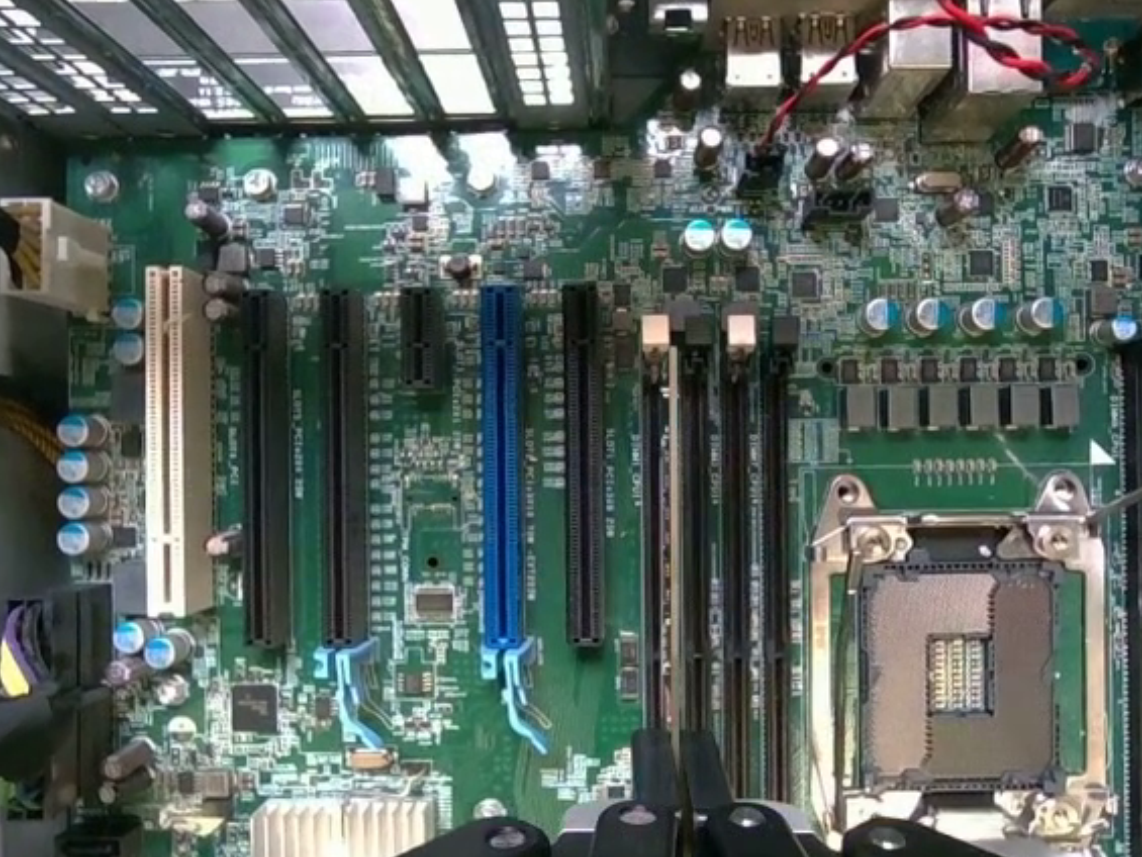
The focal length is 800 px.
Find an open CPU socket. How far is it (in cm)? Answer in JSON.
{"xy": [963, 661], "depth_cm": 20.4}
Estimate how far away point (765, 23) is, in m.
0.190
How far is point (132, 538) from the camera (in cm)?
20.6
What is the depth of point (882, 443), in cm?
20.5
